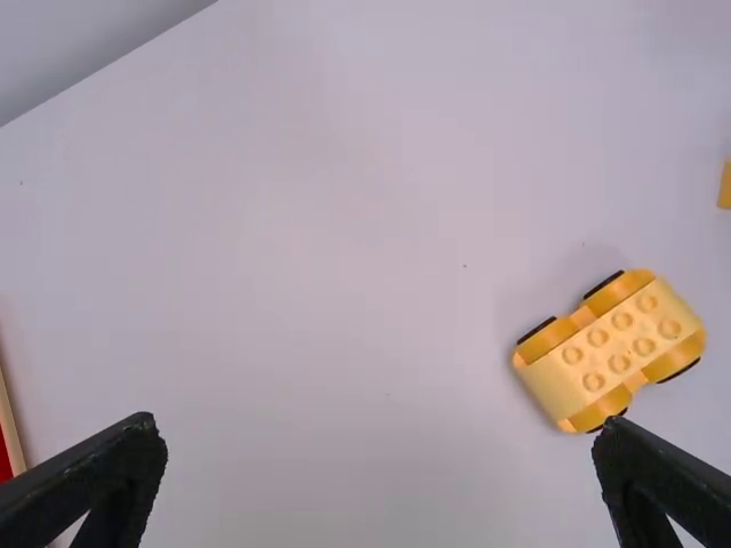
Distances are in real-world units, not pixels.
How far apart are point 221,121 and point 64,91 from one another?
15.6 cm

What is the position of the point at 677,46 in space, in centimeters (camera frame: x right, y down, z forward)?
(21.1, -16.2, 30.8)

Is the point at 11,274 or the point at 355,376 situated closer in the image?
the point at 355,376

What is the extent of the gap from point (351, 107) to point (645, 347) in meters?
0.249

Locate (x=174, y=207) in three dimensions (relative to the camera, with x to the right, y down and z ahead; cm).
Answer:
(-15.0, -5.3, 33.0)

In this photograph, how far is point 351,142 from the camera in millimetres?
324

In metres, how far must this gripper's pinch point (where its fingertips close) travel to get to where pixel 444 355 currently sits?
0.182

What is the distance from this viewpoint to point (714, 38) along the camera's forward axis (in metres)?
0.306

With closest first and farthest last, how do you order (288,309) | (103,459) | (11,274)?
(103,459)
(288,309)
(11,274)

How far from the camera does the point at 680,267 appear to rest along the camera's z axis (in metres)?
0.266

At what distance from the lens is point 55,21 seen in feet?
1.188

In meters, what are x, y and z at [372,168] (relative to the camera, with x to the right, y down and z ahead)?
(-0.002, -0.078, 0.315)

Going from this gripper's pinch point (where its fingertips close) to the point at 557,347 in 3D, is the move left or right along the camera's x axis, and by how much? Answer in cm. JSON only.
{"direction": "right", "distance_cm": 9.3}

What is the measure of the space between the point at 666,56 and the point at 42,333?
481mm

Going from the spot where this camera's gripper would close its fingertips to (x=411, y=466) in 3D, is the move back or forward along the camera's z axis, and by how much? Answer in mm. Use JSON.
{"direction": "forward", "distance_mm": 162}

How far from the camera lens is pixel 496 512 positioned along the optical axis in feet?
0.799

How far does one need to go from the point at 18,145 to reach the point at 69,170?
0.198 feet

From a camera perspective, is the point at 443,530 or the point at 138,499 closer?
the point at 138,499

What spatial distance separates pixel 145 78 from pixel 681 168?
411 millimetres

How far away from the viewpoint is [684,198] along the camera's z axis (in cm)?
27.7

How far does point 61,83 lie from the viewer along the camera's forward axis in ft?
1.306

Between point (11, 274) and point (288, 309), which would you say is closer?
point (288, 309)

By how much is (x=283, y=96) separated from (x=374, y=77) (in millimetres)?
71

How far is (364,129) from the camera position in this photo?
12.81 inches

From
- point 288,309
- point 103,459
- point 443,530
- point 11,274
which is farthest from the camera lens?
point 11,274

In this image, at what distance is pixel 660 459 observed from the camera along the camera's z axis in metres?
0.074

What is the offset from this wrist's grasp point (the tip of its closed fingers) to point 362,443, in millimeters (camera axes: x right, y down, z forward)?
(-8, 63, 169)
